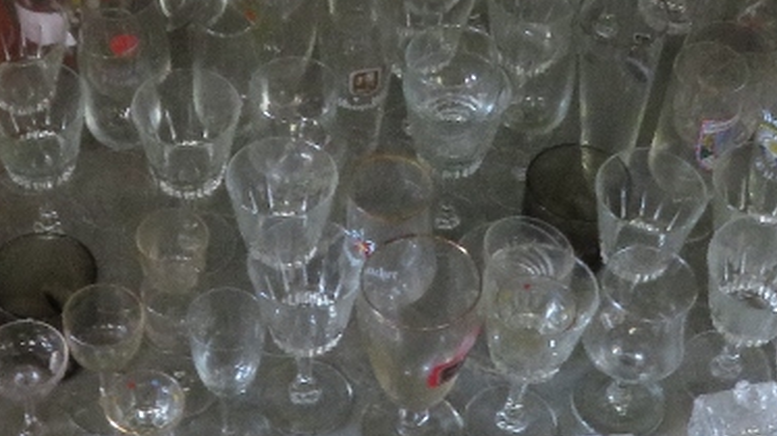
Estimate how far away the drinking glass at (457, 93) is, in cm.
155.0
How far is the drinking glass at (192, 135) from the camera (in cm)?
152.6
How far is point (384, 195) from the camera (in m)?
1.458
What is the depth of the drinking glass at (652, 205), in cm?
150.1
